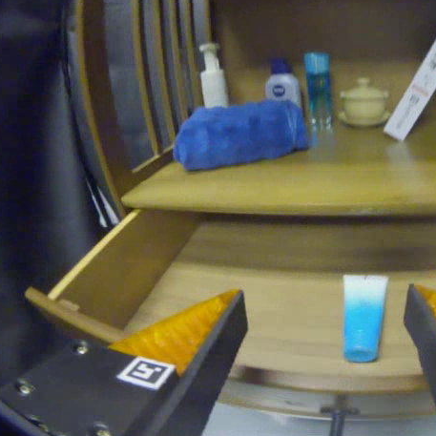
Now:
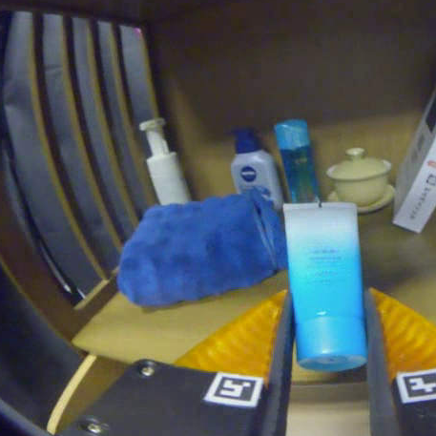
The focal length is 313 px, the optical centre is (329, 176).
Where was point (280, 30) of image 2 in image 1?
out of view
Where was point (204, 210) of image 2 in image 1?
[244, 107]
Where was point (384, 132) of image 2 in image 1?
[389, 72]
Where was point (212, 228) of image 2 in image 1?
[253, 113]
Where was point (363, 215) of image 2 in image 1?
[364, 128]
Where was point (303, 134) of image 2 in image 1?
[325, 62]
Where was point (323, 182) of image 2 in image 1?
[336, 103]
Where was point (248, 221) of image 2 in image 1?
[280, 110]
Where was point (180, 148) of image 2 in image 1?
[226, 68]
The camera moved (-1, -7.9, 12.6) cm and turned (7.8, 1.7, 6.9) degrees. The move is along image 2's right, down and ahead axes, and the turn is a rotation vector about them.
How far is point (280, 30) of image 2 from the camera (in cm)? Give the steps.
Same point in image 1: out of view, so can't triangulate
Estimated depth ~ 39.8 cm
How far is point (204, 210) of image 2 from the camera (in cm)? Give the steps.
Same point in image 1: (244, 107)
Lens distortion: too large to triangulate
Estimated depth ~ 30.5 cm
